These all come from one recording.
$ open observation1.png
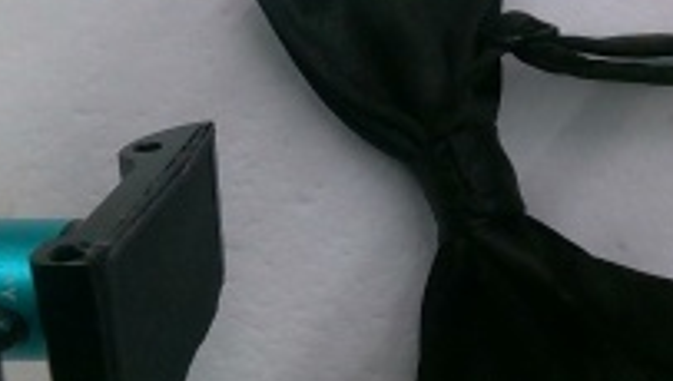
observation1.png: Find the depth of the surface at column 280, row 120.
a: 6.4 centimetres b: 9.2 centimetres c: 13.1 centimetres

c: 13.1 centimetres

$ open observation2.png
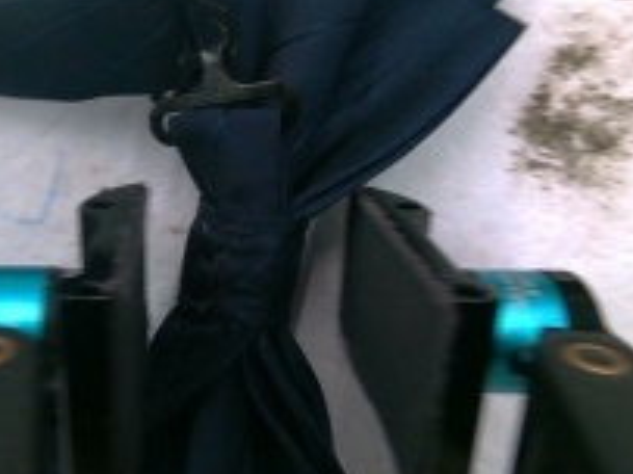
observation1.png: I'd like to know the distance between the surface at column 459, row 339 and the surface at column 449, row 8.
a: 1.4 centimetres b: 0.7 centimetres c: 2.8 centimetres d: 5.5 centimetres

d: 5.5 centimetres

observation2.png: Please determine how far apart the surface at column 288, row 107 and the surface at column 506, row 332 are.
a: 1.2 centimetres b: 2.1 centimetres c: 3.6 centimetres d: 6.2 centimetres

c: 3.6 centimetres

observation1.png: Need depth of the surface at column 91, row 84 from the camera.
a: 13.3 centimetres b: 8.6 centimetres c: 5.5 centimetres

a: 13.3 centimetres

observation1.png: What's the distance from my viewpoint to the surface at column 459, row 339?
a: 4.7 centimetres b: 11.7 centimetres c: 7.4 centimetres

b: 11.7 centimetres

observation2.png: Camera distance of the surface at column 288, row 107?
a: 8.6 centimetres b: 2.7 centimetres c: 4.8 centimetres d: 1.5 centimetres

a: 8.6 centimetres

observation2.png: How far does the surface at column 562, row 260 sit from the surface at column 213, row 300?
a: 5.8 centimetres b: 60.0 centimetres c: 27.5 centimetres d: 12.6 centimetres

a: 5.8 centimetres

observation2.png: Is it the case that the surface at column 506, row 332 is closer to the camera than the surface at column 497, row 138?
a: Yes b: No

a: Yes

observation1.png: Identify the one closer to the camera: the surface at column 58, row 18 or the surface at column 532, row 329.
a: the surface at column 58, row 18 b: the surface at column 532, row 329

b: the surface at column 532, row 329

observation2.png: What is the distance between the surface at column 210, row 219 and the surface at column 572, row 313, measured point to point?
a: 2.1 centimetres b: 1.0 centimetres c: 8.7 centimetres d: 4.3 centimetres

d: 4.3 centimetres

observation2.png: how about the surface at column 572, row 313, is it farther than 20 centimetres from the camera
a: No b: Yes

a: No

